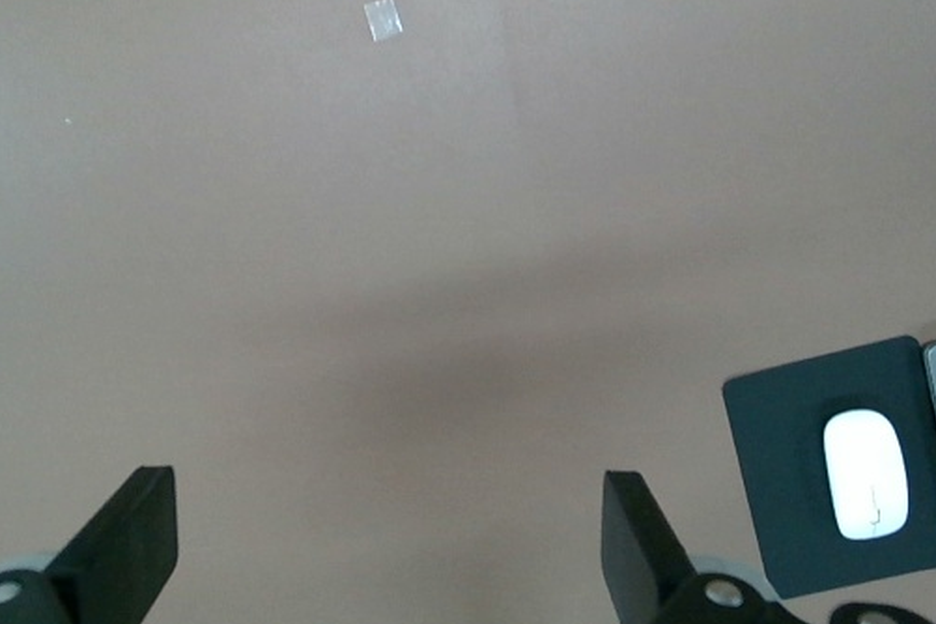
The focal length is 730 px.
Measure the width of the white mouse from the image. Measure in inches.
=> 2.2
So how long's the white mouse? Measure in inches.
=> 4.4
